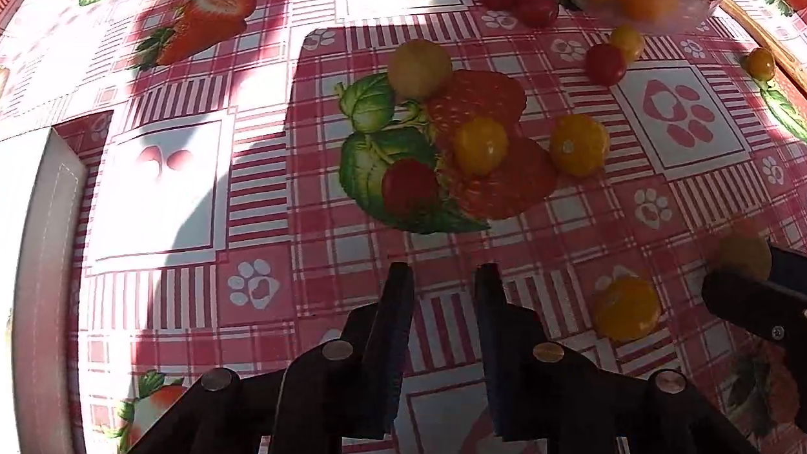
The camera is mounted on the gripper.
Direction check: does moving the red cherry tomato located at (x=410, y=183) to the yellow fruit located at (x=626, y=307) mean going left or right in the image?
right
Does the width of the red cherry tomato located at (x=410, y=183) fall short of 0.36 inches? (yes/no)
No
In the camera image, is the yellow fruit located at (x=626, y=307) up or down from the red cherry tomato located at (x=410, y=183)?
down
